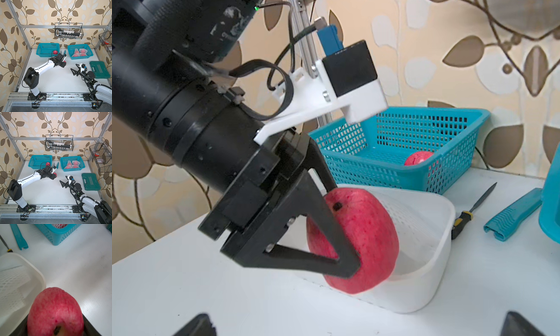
The approach depth from the fingertips to the apple at (372, 236) is about 10.9 cm.
With respect to the gripper tips, the lateral displacement of the tub at (419, 279) is 6.9 cm right.
To center on the apple at (372, 236), the arm must translate right.
